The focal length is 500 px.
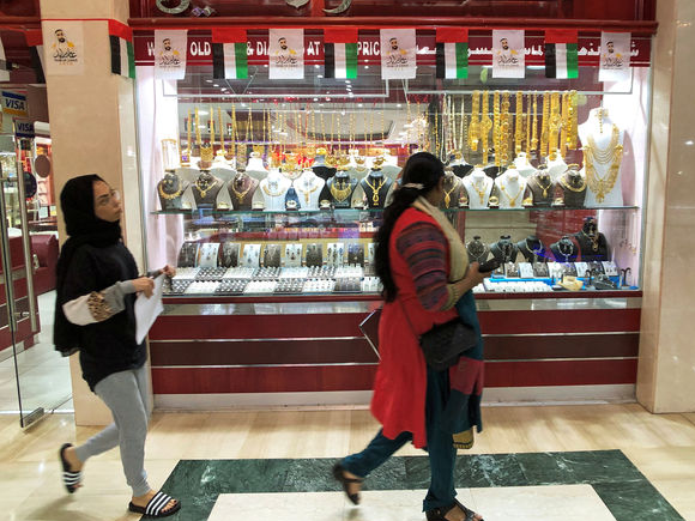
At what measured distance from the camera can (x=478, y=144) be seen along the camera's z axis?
3666 millimetres

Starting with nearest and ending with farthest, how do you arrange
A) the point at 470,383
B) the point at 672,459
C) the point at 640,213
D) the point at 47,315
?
the point at 470,383 → the point at 672,459 → the point at 640,213 → the point at 47,315

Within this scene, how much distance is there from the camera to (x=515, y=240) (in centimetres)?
363

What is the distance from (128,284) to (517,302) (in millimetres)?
2413

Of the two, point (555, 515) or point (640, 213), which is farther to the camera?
point (640, 213)

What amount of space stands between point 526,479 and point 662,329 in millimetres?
1478

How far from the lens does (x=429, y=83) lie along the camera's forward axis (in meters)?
3.56

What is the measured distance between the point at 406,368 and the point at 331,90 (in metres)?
2.36

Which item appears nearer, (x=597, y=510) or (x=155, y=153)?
(x=597, y=510)

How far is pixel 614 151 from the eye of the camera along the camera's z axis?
11.2 feet

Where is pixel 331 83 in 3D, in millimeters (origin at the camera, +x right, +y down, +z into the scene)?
(-112, -1288, 3601)

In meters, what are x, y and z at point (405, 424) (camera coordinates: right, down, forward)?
(0.24, 0.67, 2.06)

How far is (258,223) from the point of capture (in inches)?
141

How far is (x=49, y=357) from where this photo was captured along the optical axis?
4.60 meters

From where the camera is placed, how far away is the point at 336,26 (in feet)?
10.4

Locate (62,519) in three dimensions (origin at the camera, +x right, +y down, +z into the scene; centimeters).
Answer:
(-133, 121, 247)

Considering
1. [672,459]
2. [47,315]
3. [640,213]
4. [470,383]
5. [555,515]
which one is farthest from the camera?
[47,315]

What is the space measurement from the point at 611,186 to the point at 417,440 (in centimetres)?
246

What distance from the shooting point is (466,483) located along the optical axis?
8.45 ft

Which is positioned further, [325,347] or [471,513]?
[325,347]

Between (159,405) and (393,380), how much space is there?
2166mm

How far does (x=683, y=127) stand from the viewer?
9.96ft

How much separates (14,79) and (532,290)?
3.82 metres
